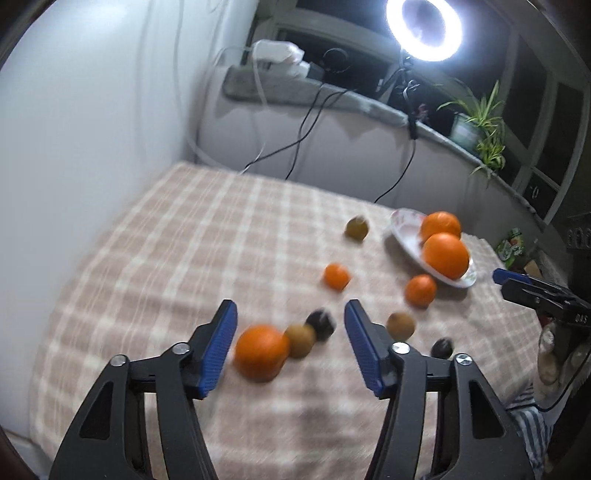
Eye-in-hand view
Tell me the distance from the camera to the dark fruit @ (321, 323). Tell me briefly.
Answer: Estimated at 0.174 m.
Tell me the distance from the camera to the mandarin @ (262, 352). Tell me briefly.
Answer: Estimated at 0.128 m.
Tell me the distance from the camera to the brown fruit @ (301, 339). Tell me briefly.
Answer: Estimated at 0.156 m.
Tell me the distance from the camera to point (165, 261). Tell me briefly.
Answer: Estimated at 0.199 m.
Tell me the distance from the camera to point (351, 98). Tell me briefly.
Answer: Estimated at 0.409 m.
Tell me the distance from the camera to point (247, 403). Tell me briefly.
Answer: Estimated at 0.125 m.
Find the depth of point (434, 252). Answer in a sentence.
Answer: I'd estimate 0.263 m.
